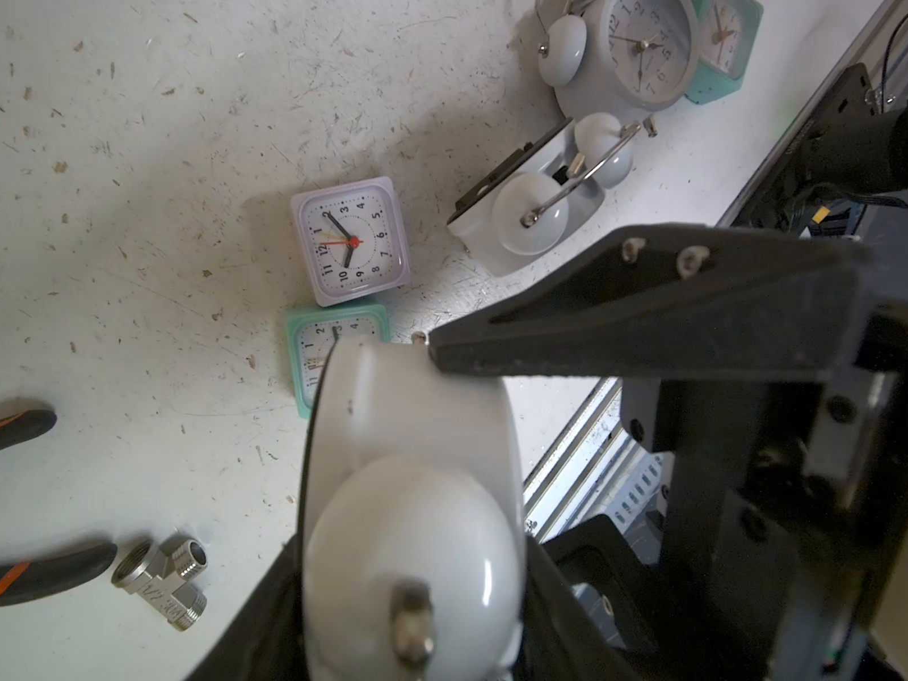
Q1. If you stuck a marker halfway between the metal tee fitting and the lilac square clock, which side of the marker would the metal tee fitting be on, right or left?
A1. left

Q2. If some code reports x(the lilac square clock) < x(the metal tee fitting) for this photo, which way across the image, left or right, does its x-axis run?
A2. left

